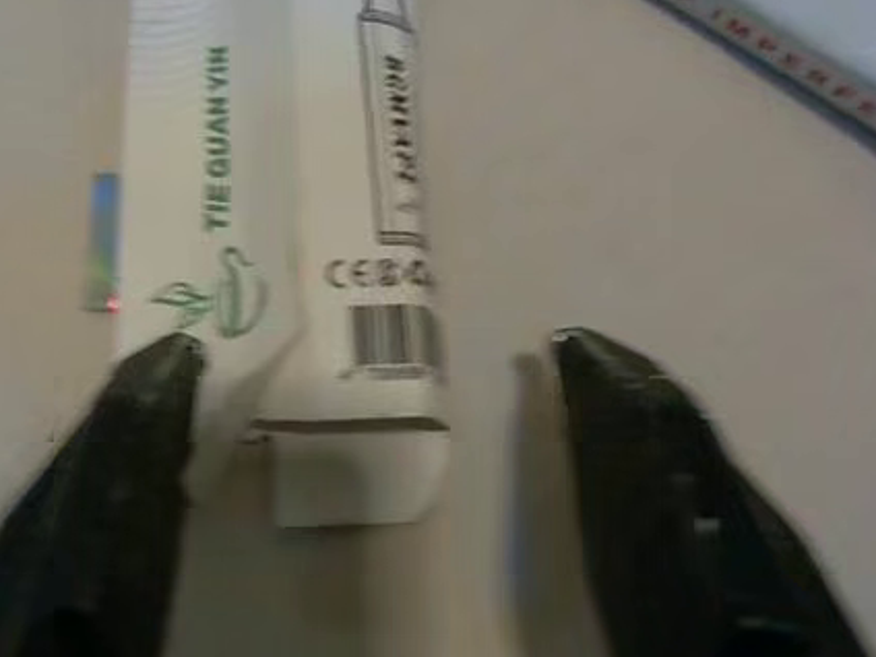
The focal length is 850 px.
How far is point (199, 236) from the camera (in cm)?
11.7
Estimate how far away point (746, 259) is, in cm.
12.0
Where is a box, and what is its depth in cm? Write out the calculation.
Location: (288, 110)
Edges: (122, 163), (417, 142)
Size in the image = sqrt((417 - 122)**2 + (163 - 142)**2) = 296 px
Physical size ~ 4.3 cm
Depth = focal length * physical size / size in the image = 850 * 4.3 / 296 = 12.3 cm
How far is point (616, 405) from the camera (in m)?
0.09
